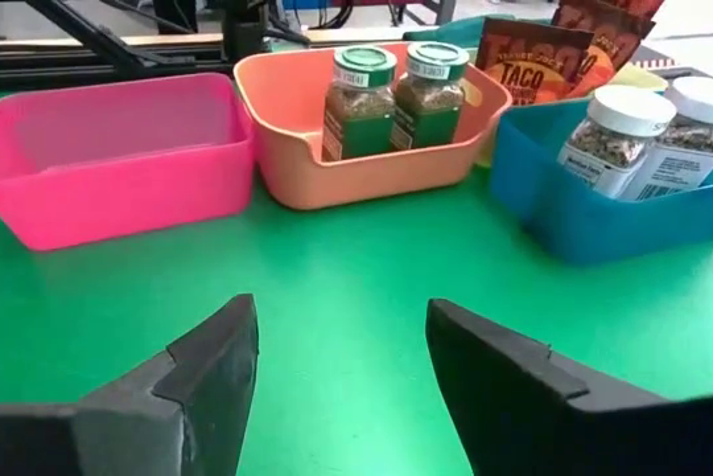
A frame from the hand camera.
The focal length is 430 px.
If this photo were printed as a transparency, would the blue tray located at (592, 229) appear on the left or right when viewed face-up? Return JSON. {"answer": "right"}
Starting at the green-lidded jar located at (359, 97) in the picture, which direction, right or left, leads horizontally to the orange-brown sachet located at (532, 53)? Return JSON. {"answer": "right"}
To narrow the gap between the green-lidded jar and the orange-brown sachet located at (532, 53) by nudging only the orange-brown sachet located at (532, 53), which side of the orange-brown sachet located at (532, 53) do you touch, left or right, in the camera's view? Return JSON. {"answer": "right"}
